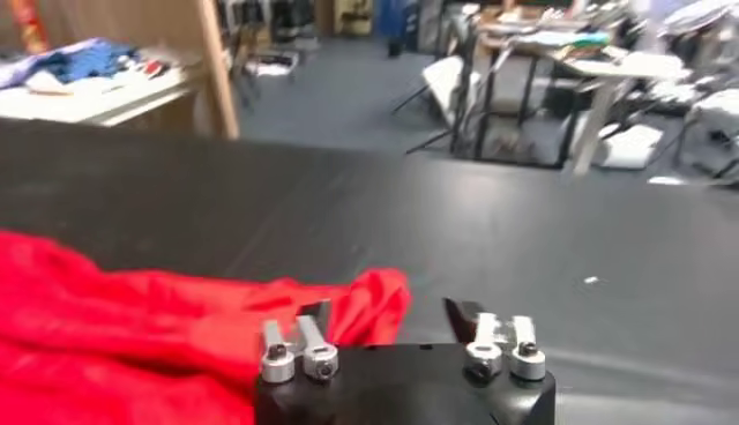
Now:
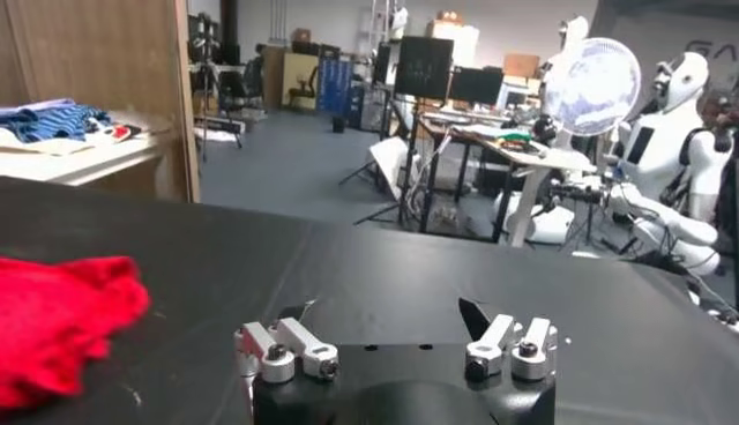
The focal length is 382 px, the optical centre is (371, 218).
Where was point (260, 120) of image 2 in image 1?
[313, 50]
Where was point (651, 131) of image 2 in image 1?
out of view
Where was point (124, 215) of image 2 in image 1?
[136, 151]
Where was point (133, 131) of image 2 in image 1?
[163, 66]
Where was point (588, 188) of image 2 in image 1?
[673, 100]
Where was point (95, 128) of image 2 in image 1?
[125, 66]
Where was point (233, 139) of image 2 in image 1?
[286, 71]
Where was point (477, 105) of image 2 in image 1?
[549, 11]
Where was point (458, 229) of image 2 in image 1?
[520, 156]
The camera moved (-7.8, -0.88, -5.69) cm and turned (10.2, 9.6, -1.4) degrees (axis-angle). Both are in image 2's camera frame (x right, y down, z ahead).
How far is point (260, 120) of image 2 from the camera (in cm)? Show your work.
In image 1: (313, 50)
Lens distortion: small
With the camera's turn undone = (313, 50) rotated by (-10.2, -9.6, 1.4) degrees = (254, 119)
Disparity in x = 254 − 260 = -6 px, too small to triangulate
Estimated depth ≈ 596.2 cm
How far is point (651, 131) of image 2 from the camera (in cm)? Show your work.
In image 1: out of view, so can't triangulate
Estimated depth ≈ 160.6 cm
